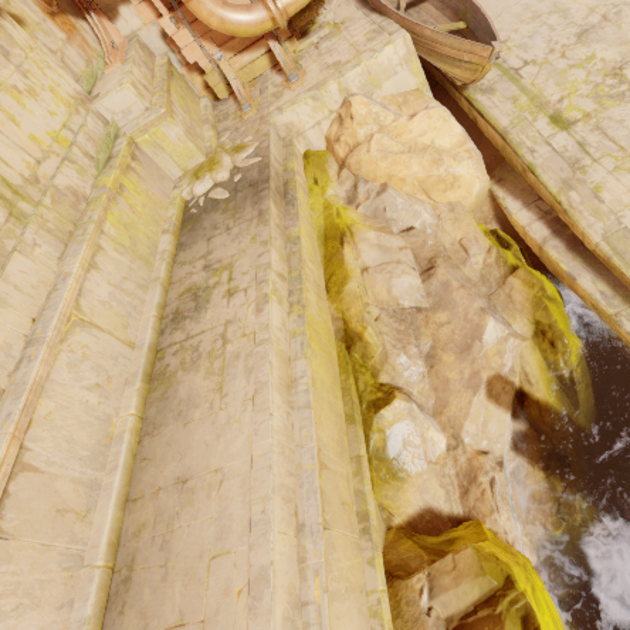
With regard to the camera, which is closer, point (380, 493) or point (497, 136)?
point (380, 493)

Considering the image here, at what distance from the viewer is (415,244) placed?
680 centimetres

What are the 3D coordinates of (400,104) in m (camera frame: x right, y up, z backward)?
(1.56, 3.80, -7.64)

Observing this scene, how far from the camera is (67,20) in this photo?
7.57m

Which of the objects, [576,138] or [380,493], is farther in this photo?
[576,138]

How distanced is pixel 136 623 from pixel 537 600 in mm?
3492

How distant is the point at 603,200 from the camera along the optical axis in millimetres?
5853

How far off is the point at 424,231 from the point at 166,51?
6.18 metres

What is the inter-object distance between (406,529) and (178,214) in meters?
5.40

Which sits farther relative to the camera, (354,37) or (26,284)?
(354,37)

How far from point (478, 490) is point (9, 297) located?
5392 millimetres

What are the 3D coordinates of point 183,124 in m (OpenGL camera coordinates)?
(-2.13, 3.19, -7.50)

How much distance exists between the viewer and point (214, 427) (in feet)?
15.5

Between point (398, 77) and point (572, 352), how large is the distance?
215 inches

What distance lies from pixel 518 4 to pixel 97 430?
32.6ft

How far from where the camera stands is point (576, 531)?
5280 mm

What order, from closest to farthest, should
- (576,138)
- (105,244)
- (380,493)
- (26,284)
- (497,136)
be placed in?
(26,284) → (380,493) → (105,244) → (576,138) → (497,136)

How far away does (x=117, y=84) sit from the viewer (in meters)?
6.94

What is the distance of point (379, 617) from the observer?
173 inches

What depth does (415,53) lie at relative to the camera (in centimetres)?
731

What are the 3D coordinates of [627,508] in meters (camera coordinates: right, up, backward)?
(3.91, -2.39, -5.52)

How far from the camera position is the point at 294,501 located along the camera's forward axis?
4.28 m

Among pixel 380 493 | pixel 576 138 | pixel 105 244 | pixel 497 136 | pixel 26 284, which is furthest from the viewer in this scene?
pixel 497 136
